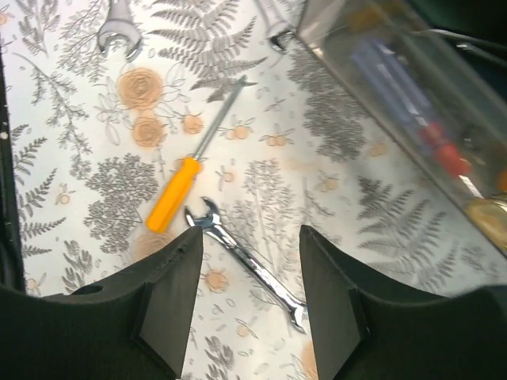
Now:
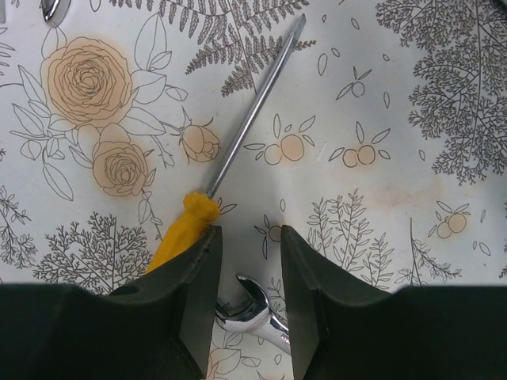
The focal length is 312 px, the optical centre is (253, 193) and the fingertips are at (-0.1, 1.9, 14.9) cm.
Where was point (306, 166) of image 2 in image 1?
[247, 142]
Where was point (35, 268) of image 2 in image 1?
[87, 180]
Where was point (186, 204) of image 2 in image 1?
[184, 164]
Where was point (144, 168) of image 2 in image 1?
[160, 133]
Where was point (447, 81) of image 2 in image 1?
[323, 109]
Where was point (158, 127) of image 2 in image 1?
[172, 113]
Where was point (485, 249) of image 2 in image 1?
[348, 201]
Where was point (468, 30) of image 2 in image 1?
[333, 87]
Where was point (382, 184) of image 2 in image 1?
[288, 157]
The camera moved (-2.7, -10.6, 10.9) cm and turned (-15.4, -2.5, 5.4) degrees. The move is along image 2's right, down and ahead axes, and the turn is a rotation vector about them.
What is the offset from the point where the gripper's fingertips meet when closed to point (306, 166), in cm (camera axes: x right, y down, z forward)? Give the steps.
Same point in image 1: (247, 142)
Lens distortion: small
Corrected for the turn = (247, 142) rotated by (15.4, 2.5, -5.4) degrees = (251, 50)
Disparity in y = 50 - 166 = -116 px
Pixels from centre = 50 - 193 = -143 px
Depth = (focal length × move down - pixels from centre × move ahead) / disparity = (312 × (-10.6) - (-143) × 10.9) / (-116) = (-3307.2 - (-1558.7)) / (-116) = -1748.5 / (-116) = 15.1 cm
Right of the camera = (x - centre x) × depth / focal length = (306 - 253) × 15.1 / 312 = 2.6 cm
Down from the camera = (y - centre y) × depth / focal length = (166 - 193) × 15.1 / 312 = -1.3 cm
Offset = (right, down, depth) - fingertips = (2.6, -1.3, 15.1) - (-0.1, 1.9, 14.9) = (2.7, -3.2, 0.2) cm
Is that point where the fingertips would close? no
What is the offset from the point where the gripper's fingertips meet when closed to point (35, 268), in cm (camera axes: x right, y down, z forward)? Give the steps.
Same point in image 1: (87, 180)
Lens distortion: small
Corrected for the turn = (87, 180) rotated by (15.4, 2.5, -5.4) degrees = (93, 110)
Disparity in y = 110 - 268 = -158 px
Pixels from centre = 110 - 193 = -83 px
Depth = (focal length × move down - pixels from centre × move ahead) / disparity = (312 × (-10.6) - (-83) × 10.9) / (-158) = (-3307.2 - (-904.7)) / (-158) = -2402.5 / (-158) = 15.2 cm
Right of the camera ≈ -10.8 cm
Down from the camera ≈ 3.7 cm
Offset = (right, down, depth) - fingertips = (-10.8, 3.7, 15.2) - (-0.1, 1.9, 14.9) = (-10.7, 1.8, 0.3) cm
Is that point where the fingertips would close? no
